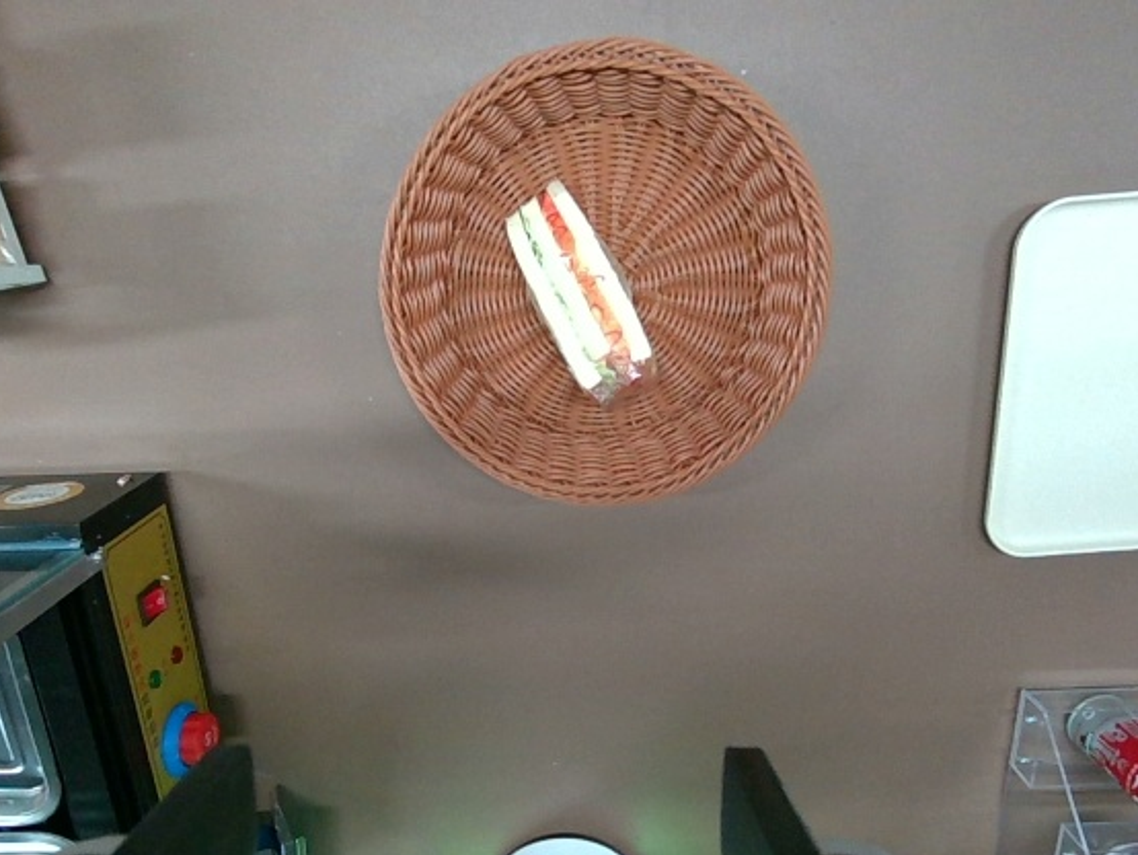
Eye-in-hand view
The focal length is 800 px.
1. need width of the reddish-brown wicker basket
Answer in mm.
287 millimetres
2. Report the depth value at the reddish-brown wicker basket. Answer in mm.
532 millimetres
